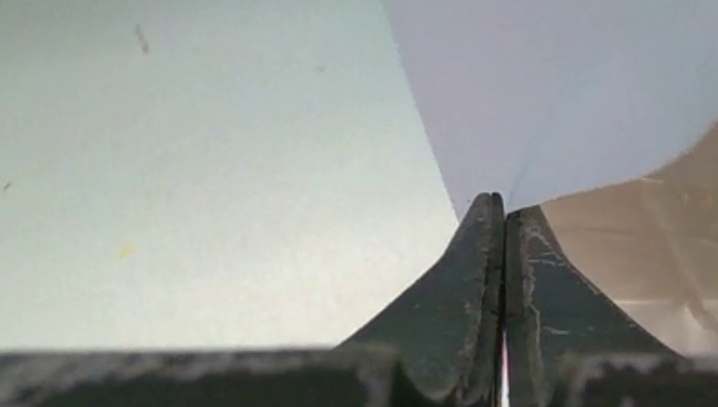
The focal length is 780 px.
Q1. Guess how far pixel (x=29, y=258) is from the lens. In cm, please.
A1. 28.7 centimetres

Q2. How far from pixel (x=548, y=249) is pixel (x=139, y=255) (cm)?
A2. 21.3 centimetres

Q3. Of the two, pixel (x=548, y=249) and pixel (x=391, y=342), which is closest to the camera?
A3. pixel (x=391, y=342)

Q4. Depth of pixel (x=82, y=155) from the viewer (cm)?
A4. 29.0 centimetres

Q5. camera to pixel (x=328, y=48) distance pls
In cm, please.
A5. 31.6 centimetres

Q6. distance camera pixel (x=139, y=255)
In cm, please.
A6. 29.8 centimetres

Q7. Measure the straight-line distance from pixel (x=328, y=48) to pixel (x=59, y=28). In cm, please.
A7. 9.4 centimetres

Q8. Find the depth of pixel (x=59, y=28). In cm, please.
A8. 28.5 centimetres

